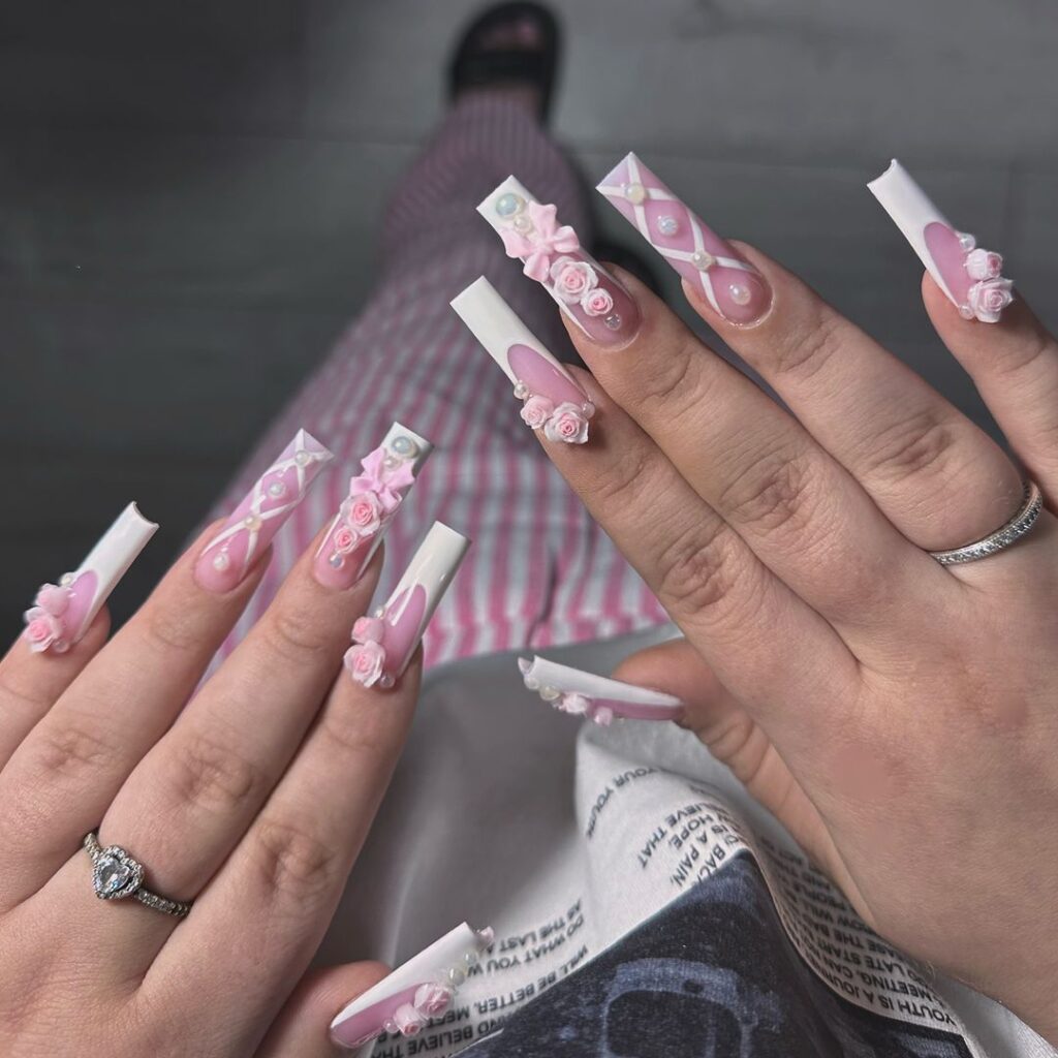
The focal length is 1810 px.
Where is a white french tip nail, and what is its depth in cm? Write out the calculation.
Pixel: (597, 693)
Opposite edges: (521, 672), (681, 714)
Size in the image = sqrt((681 - 521)^2 + (714 - 672)^2) = 165 px
Physical size: about 3.0 cm
Distance = focal length * physical size / size in the image = 1810 * 3.0 / 165 = 32.9 cm
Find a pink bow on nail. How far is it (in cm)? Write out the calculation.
Pixel: (539, 241)
Opposite edges: (523, 271), (558, 210)
Size in the image = sqrt((558 - 523)^2 + (271 - 210)^2) = 70 px
Physical size: about 1.1 cm
Distance = focal length * physical size / size in the image = 1810 * 1.1 / 70 = 28.4 cm
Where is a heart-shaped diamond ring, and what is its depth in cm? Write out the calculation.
Pixel: (125, 878)
Opposite edges: (85, 848), (182, 918)
Size in the image = sqrt((182 - 85)^2 + (918 - 848)^2) = 120 px
Physical size: about 2.0 cm
Distance = focal length * physical size / size in the image = 1810 * 2.0 / 120 = 30.2 cm
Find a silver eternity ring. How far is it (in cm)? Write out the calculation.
Pixel: (1000, 533)
Opposite edges: (941, 565), (1043, 501)
Size in the image = sqrt((1043 - 941)^2 + (565 - 501)^2) = 120 px
Physical size: about 1.9 cm
Distance = focal length * physical size / size in the image = 1810 * 1.9 / 120 = 28.7 cm
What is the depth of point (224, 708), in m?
0.307
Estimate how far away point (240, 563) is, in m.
0.311
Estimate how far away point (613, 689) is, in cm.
32.4
